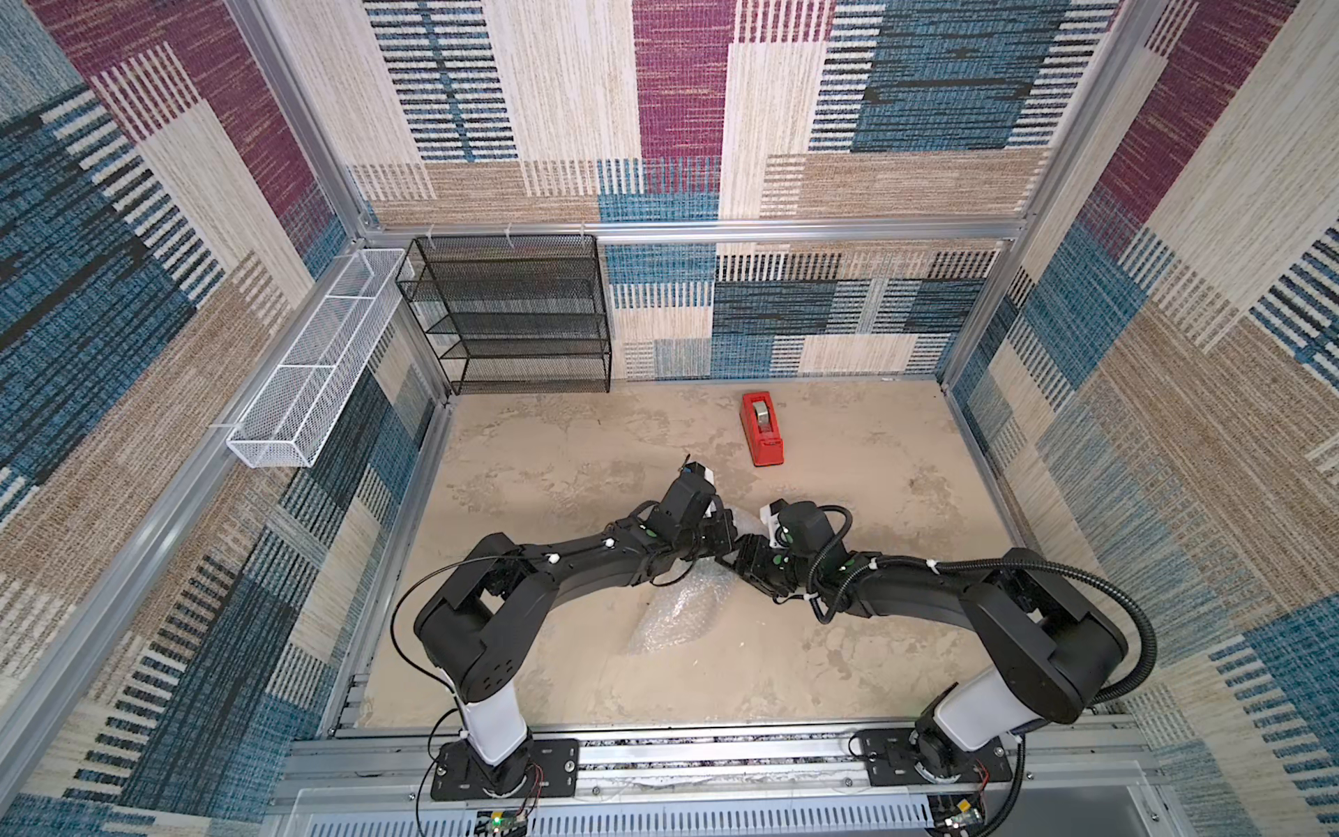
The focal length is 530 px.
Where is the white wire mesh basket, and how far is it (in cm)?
(292, 415), 72.2 cm
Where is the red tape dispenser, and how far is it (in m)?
(757, 411), 1.079 m
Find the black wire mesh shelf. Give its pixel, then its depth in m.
(508, 314), 1.121 m
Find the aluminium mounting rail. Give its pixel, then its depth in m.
(812, 770), 0.750 m
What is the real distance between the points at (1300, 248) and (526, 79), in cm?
95.3
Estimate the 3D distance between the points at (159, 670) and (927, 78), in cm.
124.2
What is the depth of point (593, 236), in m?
0.95
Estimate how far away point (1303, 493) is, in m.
0.56
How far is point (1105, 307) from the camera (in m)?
0.81
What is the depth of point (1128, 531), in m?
0.78
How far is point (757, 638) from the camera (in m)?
0.86
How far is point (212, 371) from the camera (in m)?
0.65
